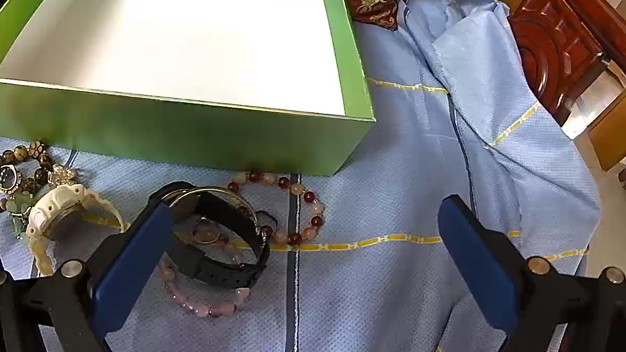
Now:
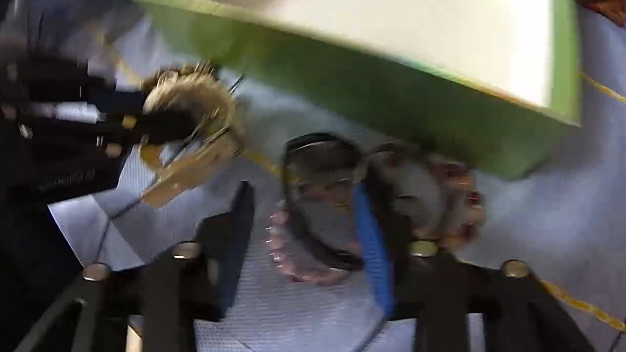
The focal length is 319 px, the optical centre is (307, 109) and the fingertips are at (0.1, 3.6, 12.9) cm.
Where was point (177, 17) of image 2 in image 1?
out of view
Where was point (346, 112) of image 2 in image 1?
[177, 159]
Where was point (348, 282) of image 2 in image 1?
[251, 297]
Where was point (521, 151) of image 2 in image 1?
[334, 151]
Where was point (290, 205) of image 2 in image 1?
[173, 257]
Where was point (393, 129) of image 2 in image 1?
[222, 163]
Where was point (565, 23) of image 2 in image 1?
[346, 39]
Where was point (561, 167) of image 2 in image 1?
[368, 151]
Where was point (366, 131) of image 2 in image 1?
[200, 172]
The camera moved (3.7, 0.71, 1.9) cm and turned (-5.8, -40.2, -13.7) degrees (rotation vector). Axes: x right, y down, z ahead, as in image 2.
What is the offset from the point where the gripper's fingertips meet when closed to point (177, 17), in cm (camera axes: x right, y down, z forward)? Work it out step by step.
Same point in image 1: out of view, so can't triangulate
Depth by eye ≈ 19.2 cm
Right of the camera ≈ -8.6 cm
Down from the camera ≈ -6.0 cm
Offset = (right, down, depth) − fingertips = (-8.6, -6.0, 19.2) − (0.1, 3.6, 12.9) = (-8.7, -9.6, 6.3) cm
If I closed now, would that point be between the fingertips? no
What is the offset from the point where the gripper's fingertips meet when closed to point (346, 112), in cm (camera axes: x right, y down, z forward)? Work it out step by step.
Same point in image 1: (177, 159)
Lens distortion: too large to triangulate
Depth by eye ≈ 18.7 cm
Right of the camera = (x − centre x) × depth ÷ focal length = (346 − 307) × 18.7 ÷ 319 = 2.3 cm
Down from the camera = (y − centre y) × depth ÷ focal length = (112 − 109) × 18.7 ÷ 319 = 0.2 cm
Offset = (right, down, depth) − fingertips = (2.3, 0.2, 18.7) − (0.1, 3.6, 12.9) = (2.2, -3.4, 5.8) cm
If I closed now, would that point be between the fingertips? no
